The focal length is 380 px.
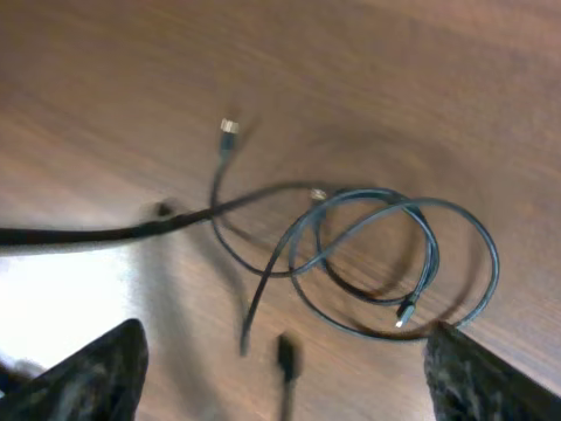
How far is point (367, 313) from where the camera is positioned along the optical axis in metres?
0.384

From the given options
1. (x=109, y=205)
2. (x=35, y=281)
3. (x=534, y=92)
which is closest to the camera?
(x=534, y=92)

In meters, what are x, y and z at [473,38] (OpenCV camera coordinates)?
(0.185, -0.165, 0.357)

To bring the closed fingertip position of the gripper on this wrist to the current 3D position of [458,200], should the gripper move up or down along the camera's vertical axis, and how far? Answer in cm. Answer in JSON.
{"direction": "up", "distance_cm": 4.4}

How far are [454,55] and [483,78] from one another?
0.036 m

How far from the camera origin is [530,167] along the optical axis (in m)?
0.344

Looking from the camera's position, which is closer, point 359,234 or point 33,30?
point 359,234

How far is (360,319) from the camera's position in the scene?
1.267 ft

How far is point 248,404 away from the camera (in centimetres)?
42.0

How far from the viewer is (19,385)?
506 millimetres

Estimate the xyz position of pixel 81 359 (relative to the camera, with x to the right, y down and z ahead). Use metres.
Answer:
(-0.037, 0.028, 0.071)

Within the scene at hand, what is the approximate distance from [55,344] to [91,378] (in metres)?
0.516

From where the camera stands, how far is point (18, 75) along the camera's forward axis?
0.512 meters

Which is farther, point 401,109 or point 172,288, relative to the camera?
point 172,288

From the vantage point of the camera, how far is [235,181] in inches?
16.71

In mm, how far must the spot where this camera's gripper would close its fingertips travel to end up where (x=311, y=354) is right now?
329

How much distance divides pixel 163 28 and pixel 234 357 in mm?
392

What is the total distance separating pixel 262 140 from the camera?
41.6 cm

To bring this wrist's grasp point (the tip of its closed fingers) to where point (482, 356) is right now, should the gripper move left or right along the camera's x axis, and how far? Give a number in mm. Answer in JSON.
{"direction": "right", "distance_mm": 38}

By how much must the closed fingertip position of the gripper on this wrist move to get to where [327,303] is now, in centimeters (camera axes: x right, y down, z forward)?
(4.8, 6.2, 30.0)

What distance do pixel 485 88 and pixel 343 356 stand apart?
29.9 cm

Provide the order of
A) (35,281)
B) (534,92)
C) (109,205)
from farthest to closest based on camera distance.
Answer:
(35,281)
(109,205)
(534,92)

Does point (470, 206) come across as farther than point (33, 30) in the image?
No

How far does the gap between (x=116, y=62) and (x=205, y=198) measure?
0.209 metres

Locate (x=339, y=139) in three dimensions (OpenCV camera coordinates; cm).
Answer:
(6.1, -7.3, 39.3)

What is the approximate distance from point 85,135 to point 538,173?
19.92 inches

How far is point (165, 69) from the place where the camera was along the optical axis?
17.71 inches
